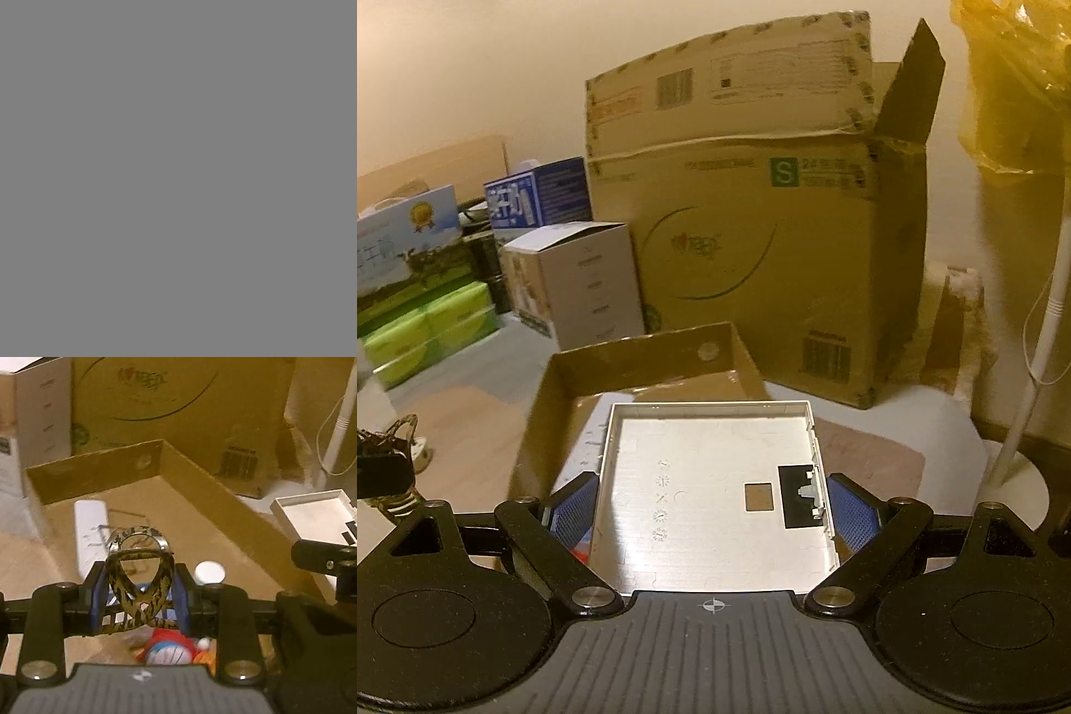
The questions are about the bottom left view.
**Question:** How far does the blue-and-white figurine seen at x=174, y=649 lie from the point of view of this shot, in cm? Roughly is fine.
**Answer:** It's 27 centimeters away.

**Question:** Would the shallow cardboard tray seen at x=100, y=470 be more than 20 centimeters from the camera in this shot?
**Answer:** yes

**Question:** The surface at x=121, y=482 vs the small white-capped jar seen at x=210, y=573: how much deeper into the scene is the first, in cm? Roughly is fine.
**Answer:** Roughly 14 centimeters.

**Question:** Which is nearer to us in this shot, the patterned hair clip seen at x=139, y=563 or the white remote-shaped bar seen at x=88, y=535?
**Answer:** The patterned hair clip is closer.

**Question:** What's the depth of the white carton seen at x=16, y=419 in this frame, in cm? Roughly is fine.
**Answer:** 37 centimeters from the camera.

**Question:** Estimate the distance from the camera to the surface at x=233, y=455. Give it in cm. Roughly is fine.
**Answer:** Close to 49 centimeters.

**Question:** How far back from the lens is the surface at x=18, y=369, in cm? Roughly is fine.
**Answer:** Close to 34 centimeters.

